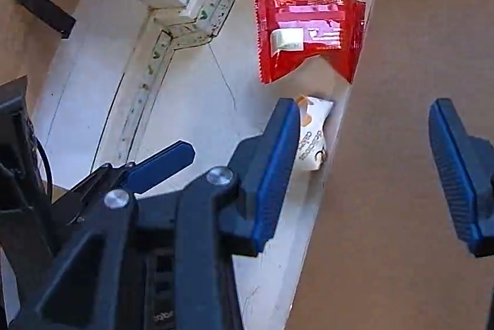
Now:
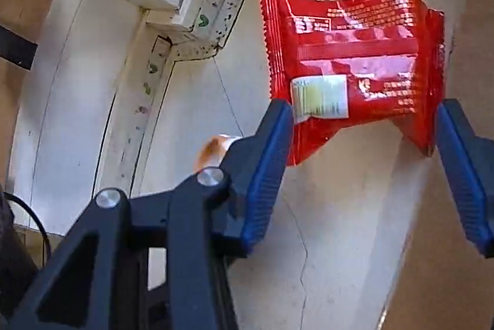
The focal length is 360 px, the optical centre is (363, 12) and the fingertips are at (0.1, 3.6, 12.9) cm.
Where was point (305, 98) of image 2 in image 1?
[278, 40]
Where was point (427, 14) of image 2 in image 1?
[354, 2]
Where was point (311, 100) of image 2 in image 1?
[282, 41]
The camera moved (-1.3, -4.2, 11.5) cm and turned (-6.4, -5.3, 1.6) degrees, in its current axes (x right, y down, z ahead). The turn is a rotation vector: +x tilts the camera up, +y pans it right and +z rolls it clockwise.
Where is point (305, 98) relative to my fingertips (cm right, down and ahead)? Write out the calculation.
In image 1: (278, 40)
Lens distortion: small
Without the rotation = (278, 40) rotated by (6.4, 5.3, -1.6) degrees = (313, 1)
Shift in y = 1 - 98 = -97 px
Pixels from centre = 1 - 12 = -11 px
Depth = (focal length × move down - pixels from centre × move ahead) / shift = (360 × (-4.2) - (-11) × 11.5) / (-97) = (-1512 - (-126.5)) / (-97) = -1385.5 / (-97) = 14.3 cm
Right of the camera ≈ -2.4 cm
Down from the camera ≈ 3.5 cm
From the fingertips = (right, down, depth) - fingertips = (-2.4, 3.5, 14.3) - (0.1, 3.6, 12.9) = (-2.5, -0.1, 1.4) cm
Would closing now pinch that exact spot? maybe
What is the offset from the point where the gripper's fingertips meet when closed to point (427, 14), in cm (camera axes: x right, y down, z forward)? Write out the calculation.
In image 1: (354, 2)
Lens distortion: small
Without the rotation = (354, 2) rotated by (6.4, 5.3, -1.6) degrees = (387, -39)
Shift in y = -39 - 14 = -53 px
Pixels from centre = -39 - 12 = -51 px
Depth = (focal length × move down - pixels from centre × move ahead) / shift = (360 × (-4.2) - (-51) × 11.5) / (-53) = (-1512 - (-586.5)) / (-53) = -925.5 / (-53) = 17.5 cm
Right of the camera = (x - centre x) × depth / focal length = (427 - 363) × 17.5 / 360 = 3.1 cm
Down from the camera = (y - centre y) × depth / focal length = (14 - 12) × 17.5 / 360 = 0.1 cm
From the fingertips = (right, down, depth) - fingertips = (3.1, 0.1, 17.5) - (0.1, 3.6, 12.9) = (3.0, -3.5, 4.6) cm
Would closing now pinch that exact spot? no
